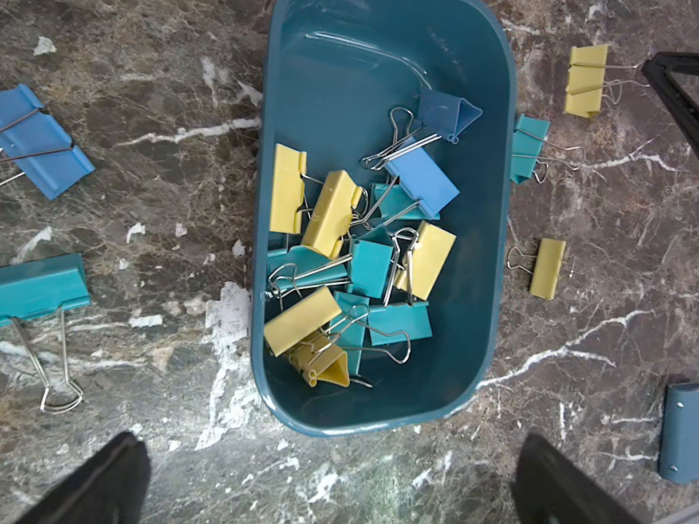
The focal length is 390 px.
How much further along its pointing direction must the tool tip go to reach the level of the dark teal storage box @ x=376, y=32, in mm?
231 mm

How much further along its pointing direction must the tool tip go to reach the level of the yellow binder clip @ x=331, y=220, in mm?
165 mm

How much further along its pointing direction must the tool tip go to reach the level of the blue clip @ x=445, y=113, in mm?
210 mm

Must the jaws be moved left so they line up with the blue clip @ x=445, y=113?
no

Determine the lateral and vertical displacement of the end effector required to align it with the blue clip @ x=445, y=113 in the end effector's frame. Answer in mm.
81 mm to the right; 39 mm up

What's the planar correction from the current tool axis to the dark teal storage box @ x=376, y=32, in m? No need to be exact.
0.03 m to the right; 0.09 m up

